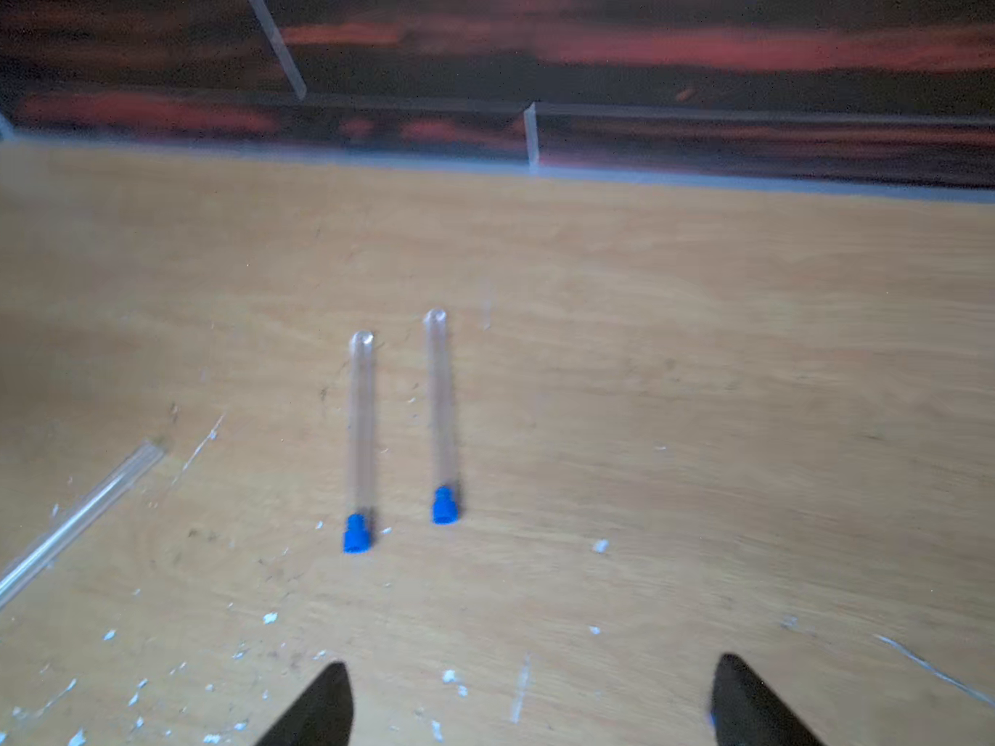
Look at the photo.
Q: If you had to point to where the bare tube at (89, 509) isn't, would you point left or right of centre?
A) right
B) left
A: A
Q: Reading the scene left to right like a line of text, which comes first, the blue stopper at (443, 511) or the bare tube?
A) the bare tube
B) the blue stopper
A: A
